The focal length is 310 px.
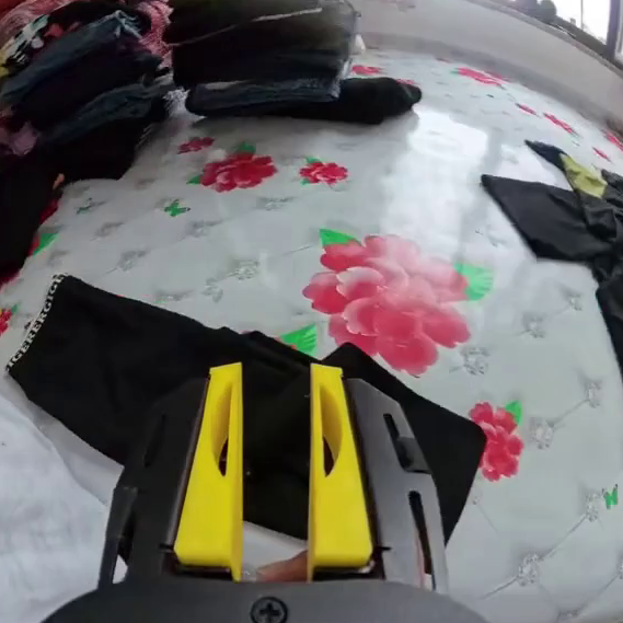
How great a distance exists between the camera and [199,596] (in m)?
0.035

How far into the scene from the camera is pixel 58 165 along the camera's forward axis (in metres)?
0.628

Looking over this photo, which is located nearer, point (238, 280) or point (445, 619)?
point (445, 619)

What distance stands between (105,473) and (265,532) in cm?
20.7

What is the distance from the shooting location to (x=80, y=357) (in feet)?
1.152

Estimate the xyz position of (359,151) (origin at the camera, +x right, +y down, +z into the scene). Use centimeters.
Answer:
(11.4, -35.1, 64.4)

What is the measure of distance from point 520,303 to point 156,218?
64.0 centimetres

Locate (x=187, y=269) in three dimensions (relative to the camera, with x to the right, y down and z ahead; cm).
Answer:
(-18.9, -7.0, 45.5)

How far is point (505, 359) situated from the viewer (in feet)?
1.208

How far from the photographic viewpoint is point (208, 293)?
1.400ft

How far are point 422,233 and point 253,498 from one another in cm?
45.4

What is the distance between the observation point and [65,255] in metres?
0.503

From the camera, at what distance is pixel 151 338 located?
1.196ft

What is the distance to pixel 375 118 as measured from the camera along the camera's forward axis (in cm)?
71.6

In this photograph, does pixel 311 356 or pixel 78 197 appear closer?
pixel 311 356

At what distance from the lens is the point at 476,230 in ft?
1.655

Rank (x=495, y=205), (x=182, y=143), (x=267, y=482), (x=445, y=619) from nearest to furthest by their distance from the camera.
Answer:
(x=445, y=619) < (x=267, y=482) < (x=495, y=205) < (x=182, y=143)

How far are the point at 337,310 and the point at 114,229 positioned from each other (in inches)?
18.62

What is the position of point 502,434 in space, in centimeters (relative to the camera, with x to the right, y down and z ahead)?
(23.3, 13.1, 31.5)

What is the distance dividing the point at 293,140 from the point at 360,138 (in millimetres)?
154

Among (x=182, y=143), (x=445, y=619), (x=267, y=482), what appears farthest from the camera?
(x=182, y=143)

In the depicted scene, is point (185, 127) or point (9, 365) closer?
point (9, 365)

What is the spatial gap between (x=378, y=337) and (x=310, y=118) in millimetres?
659
